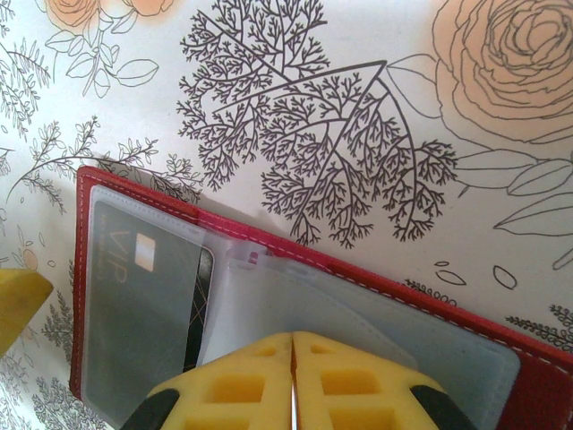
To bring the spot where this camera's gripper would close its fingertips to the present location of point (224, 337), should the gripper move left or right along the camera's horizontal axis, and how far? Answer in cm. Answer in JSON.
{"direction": "left", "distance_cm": 2.0}

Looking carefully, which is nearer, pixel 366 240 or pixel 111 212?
pixel 366 240

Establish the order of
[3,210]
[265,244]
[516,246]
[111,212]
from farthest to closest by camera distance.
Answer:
1. [3,210]
2. [111,212]
3. [265,244]
4. [516,246]

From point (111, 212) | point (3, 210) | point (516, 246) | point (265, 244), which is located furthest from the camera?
point (3, 210)

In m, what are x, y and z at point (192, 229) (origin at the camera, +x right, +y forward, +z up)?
(-0.027, 0.100, -0.004)

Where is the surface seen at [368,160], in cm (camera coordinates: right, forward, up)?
(1.9, 8.2, 1.3)

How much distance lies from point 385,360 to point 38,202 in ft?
0.53

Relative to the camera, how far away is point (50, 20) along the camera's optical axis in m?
0.13

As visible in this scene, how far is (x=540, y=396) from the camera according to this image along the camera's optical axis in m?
0.07

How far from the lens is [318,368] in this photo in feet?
0.23

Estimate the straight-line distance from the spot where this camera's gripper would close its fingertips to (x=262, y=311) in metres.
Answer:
0.01

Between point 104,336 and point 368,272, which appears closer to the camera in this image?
point 368,272

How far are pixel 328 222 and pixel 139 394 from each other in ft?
0.32

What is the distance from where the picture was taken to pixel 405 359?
0.265 feet

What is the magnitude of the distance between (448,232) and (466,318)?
19 millimetres

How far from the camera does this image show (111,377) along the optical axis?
0.13 metres

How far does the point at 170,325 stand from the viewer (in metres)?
0.11

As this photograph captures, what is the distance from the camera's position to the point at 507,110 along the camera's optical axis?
6.7 centimetres

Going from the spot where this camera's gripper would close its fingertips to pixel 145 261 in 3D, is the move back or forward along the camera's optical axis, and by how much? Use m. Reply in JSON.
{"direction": "forward", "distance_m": 0.018}

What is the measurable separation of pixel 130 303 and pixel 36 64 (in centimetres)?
10.7

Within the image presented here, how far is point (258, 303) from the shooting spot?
0.10 metres

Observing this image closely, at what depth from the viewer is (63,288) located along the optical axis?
0.16 meters

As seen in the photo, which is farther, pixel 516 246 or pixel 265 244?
pixel 265 244

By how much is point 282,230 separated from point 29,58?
0.14 metres

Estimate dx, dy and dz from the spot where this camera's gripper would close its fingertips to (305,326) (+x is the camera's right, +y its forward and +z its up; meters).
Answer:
(0.003, -0.002, 0.006)

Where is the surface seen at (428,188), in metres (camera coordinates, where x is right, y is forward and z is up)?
(0.030, 0.076, 0.006)

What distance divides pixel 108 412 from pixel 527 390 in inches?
5.60
